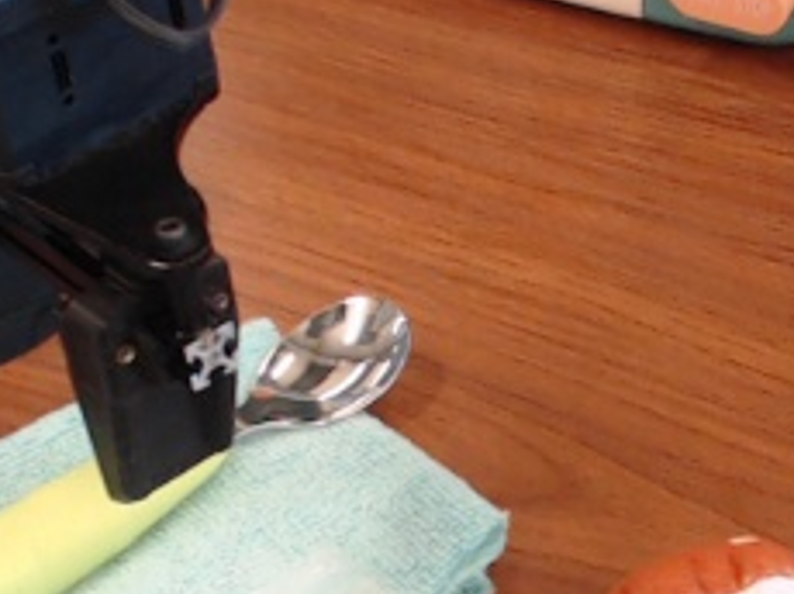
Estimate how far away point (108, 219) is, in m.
0.35
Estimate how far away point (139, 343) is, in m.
0.36
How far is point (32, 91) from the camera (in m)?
0.35
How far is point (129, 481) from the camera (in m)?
0.39
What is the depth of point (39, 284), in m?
0.43
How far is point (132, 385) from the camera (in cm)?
36.9
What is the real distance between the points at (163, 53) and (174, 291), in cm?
4.7
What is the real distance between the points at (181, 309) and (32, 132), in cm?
3.9
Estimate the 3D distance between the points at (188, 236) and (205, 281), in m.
0.02
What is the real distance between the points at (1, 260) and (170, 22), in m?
0.08
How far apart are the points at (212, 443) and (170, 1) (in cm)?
8.6
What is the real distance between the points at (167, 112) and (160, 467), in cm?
6.8
